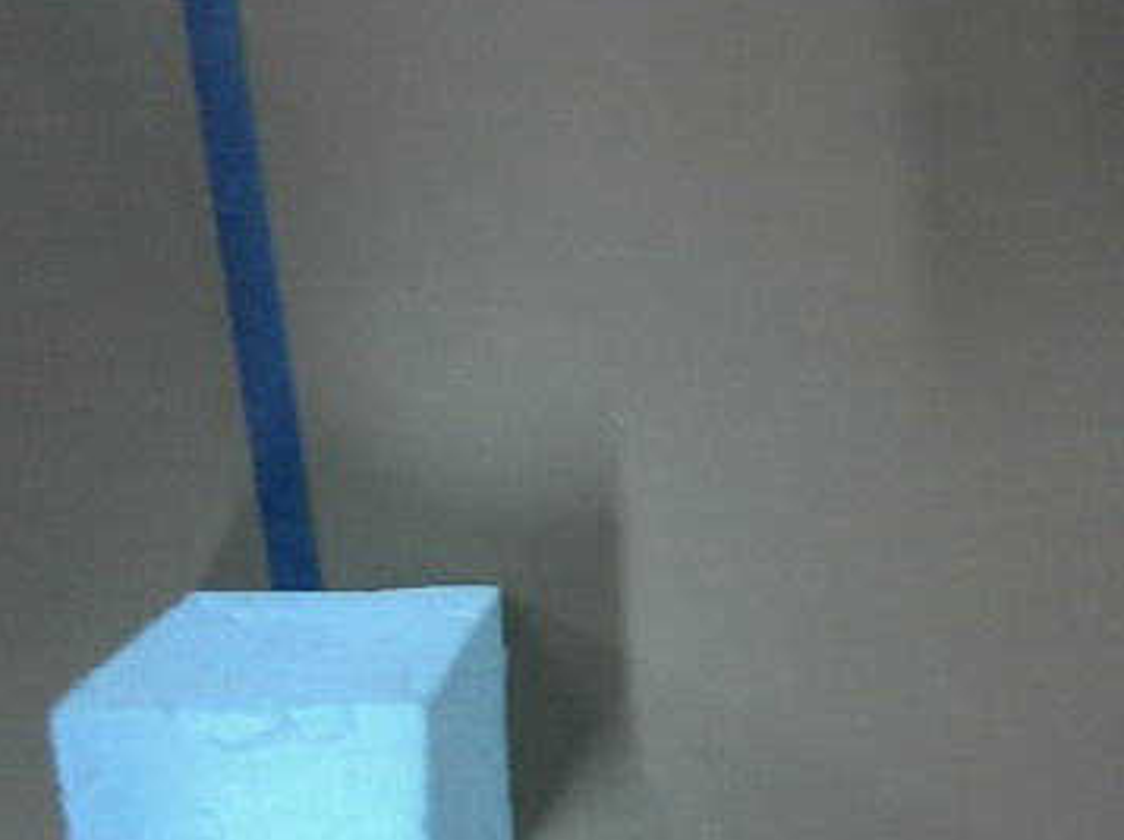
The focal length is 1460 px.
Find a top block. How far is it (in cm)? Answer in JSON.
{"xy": [284, 750], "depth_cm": 22.4}
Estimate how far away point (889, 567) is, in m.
0.275
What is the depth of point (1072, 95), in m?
0.256
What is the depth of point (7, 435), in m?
0.278
